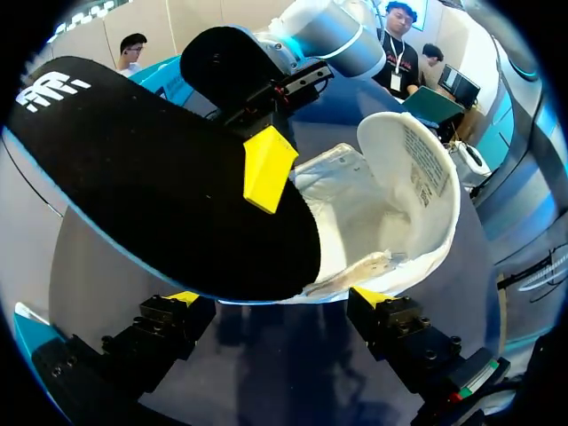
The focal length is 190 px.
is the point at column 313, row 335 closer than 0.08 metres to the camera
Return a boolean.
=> False
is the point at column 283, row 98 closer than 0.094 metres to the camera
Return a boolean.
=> False
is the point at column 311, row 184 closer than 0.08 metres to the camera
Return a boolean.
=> False
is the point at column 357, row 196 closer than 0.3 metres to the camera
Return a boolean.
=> True
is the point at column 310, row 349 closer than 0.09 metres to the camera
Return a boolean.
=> False
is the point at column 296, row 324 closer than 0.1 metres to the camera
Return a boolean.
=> False
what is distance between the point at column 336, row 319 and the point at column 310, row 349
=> Roughly 0.042 metres
